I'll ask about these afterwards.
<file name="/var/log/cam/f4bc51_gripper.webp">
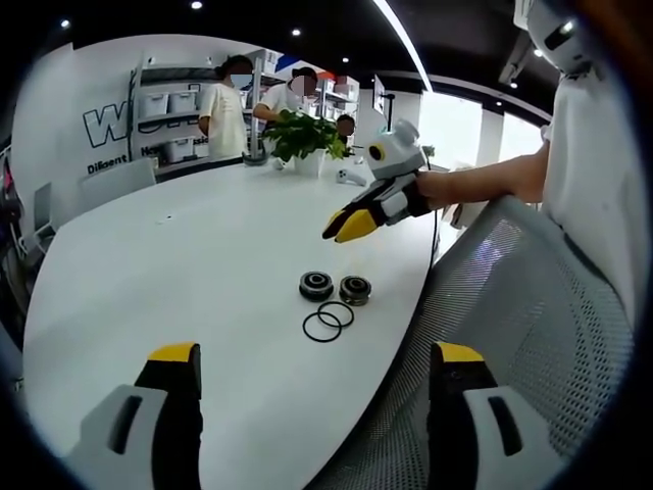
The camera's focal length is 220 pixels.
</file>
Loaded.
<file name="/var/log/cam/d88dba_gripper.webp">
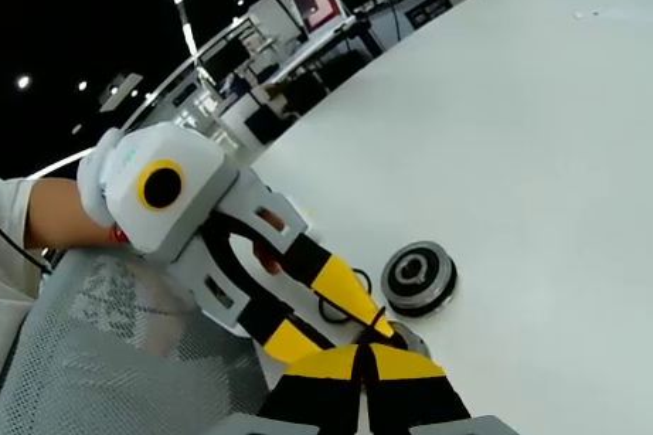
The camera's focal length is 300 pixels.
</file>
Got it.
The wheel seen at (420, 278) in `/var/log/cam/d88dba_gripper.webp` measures 42 mm across.
